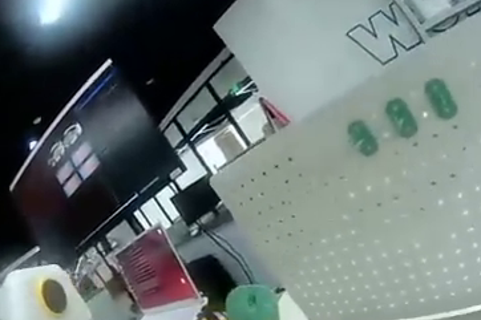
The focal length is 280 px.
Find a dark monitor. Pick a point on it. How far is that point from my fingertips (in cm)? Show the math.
Where the fingertips would meet: pixel (273, 309), depth ≈ 12.8 cm
Dark monitor: pixel (198, 199), depth ≈ 293.3 cm
Forward = object depth - fingertip depth = 293.3 - 12.8 = 280.5 cm
Right of the fingertips ≈ -55.7 cm
Down from the fingertips ≈ 0.1 cm
Straight-line distance = √(forward² + right² + down²) = √(280.5² + (-55.7)² + 0.1²) = 286.0 cm
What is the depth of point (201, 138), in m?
4.695
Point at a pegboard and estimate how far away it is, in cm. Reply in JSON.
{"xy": [331, 223], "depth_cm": 38.3}
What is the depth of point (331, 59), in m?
2.438
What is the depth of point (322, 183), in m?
0.360
